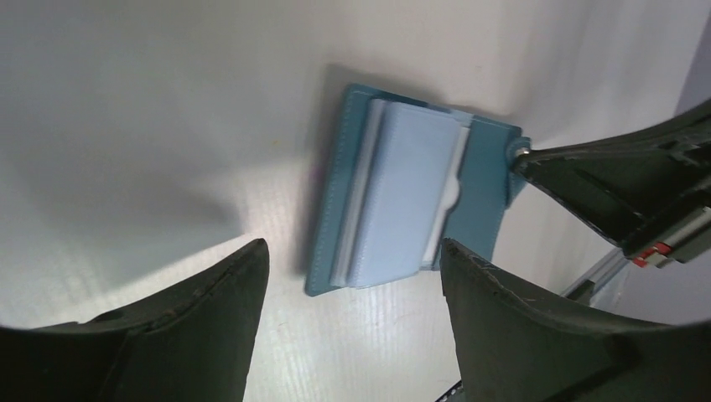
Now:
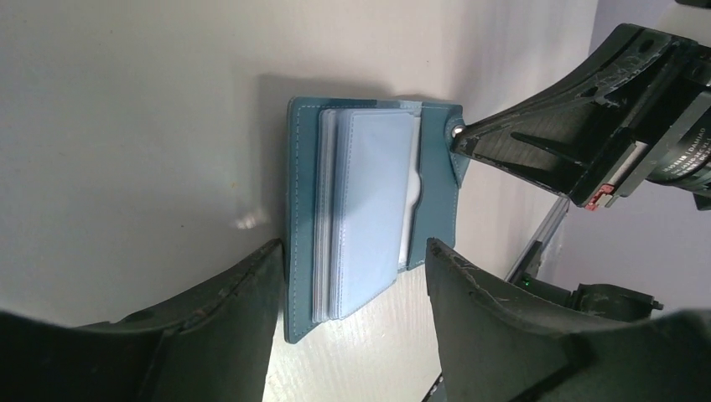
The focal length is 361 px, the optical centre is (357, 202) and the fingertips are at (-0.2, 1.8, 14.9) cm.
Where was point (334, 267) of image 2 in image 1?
[359, 241]
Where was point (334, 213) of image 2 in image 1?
[367, 191]
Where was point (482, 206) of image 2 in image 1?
[527, 229]
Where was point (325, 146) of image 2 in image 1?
[370, 128]
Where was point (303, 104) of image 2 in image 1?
[357, 90]
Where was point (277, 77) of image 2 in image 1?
[344, 68]
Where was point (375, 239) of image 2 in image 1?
[399, 228]
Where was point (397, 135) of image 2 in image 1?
[440, 137]
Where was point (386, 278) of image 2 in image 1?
[407, 268]
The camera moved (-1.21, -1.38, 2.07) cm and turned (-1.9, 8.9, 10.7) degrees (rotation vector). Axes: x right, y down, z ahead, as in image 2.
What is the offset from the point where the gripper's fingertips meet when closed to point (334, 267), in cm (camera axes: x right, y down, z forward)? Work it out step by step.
Match in image 1: (359, 241)
Lens distortion: small
Without the rotation = (359, 241) rotated by (1.9, -8.9, -10.7) degrees = (309, 233)
Shift in y = 233 - 267 = -34 px
Pixels from centre = 233 - 202 = 31 px
Depth = (focal length * move down - pixels from centre * move ahead) / shift = (361 * (-1.38) - 31 * 2.07) / (-34) = (-498.18 - 64.17) / (-34) = -562.35 / (-34) = 16.5 cm
Right of the camera = (x - centre x) * depth / focal length = (334 - 357) * 16.5 / 361 = -1.1 cm
Down from the camera = (y - centre y) * depth / focal length = (267 - 202) * 16.5 / 361 = 3.0 cm
From the fingertips = (right, down, depth) - fingertips = (-1.1, 3.0, 16.5) - (-0.2, 1.8, 14.9) = (-0.9, 1.2, 1.6) cm
Between the fingers? no
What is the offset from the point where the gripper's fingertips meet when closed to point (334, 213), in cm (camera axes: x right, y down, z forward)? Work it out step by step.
Match in image 1: (367, 191)
Lens distortion: small
Without the rotation = (367, 191) rotated by (1.9, -8.9, -10.7) degrees = (308, 182)
Shift in y = 182 - 213 = -31 px
Pixels from centre = 182 - 202 = -20 px
Depth = (focal length * move down - pixels from centre * move ahead) / shift = (361 * (-1.38) - (-20) * 2.07) / (-31) = (-498.18 - (-41.4)) / (-31) = -456.78 / (-31) = 14.7 cm
Right of the camera = (x - centre x) * depth / focal length = (334 - 357) * 14.7 / 361 = -0.9 cm
Down from the camera = (y - centre y) * depth / focal length = (213 - 202) * 14.7 / 361 = 0.4 cm
From the fingertips = (right, down, depth) - fingertips = (-0.9, 0.4, 14.7) - (-0.2, 1.8, 14.9) = (-0.7, -1.4, -0.2) cm
Between the fingers? maybe
